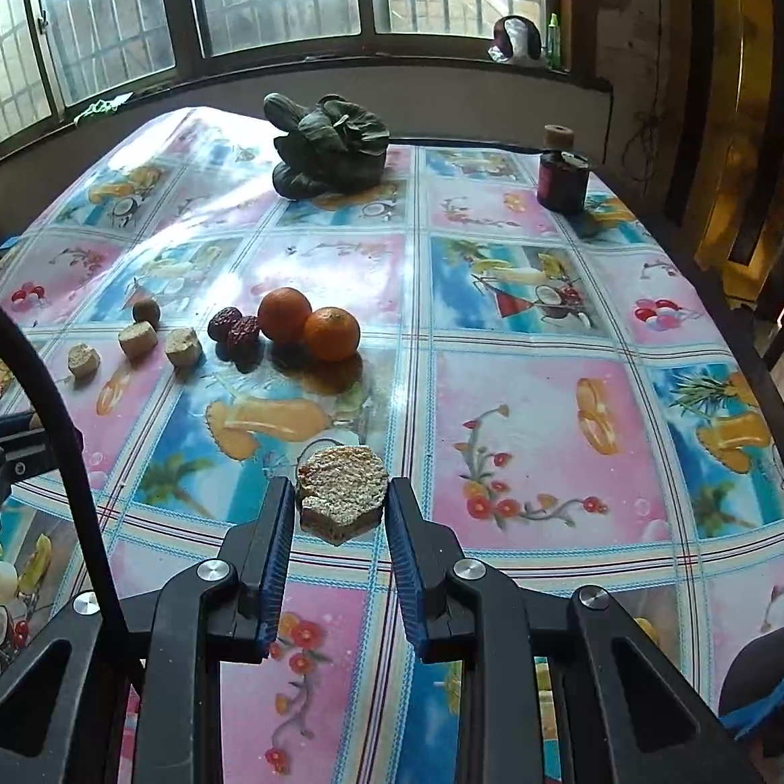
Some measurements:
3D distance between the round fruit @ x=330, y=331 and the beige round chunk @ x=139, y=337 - 13.9 cm
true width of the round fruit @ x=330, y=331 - 3.2 cm
